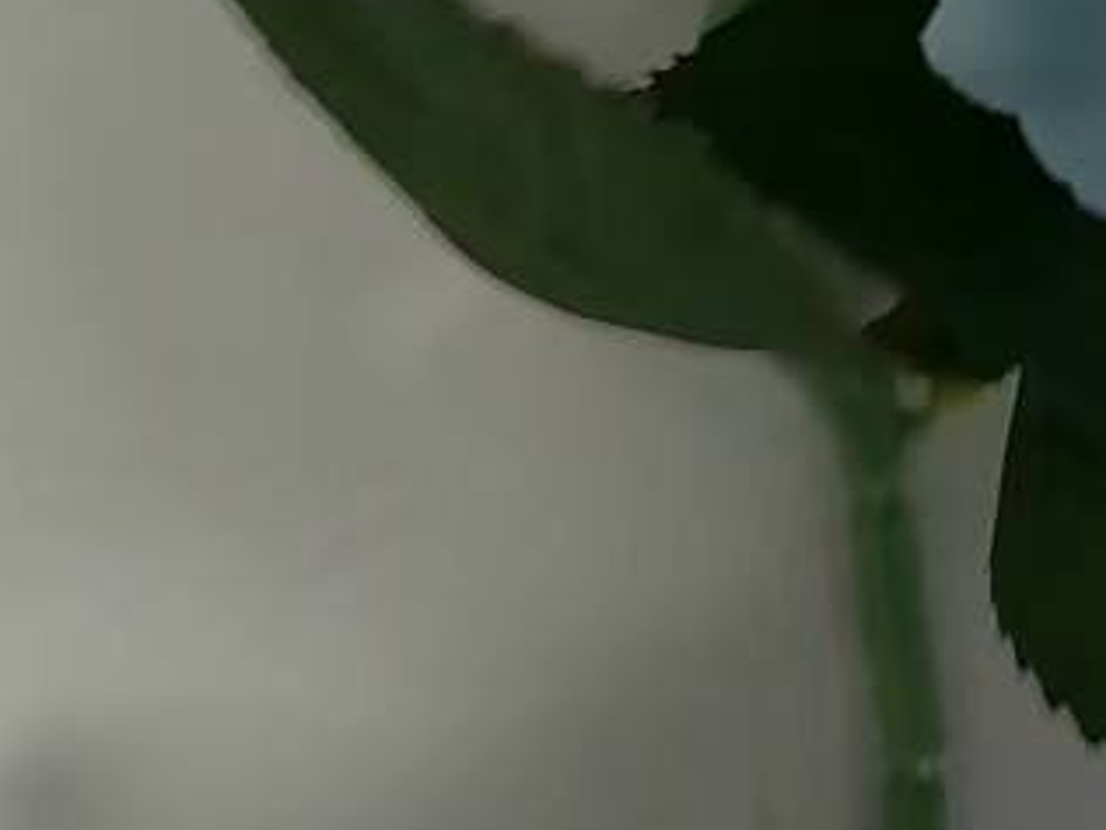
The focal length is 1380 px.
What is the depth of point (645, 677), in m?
0.139
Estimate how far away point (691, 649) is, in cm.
13.9
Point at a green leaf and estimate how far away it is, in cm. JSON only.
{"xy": [547, 141], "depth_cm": 12.6}
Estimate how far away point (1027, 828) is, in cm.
14.5
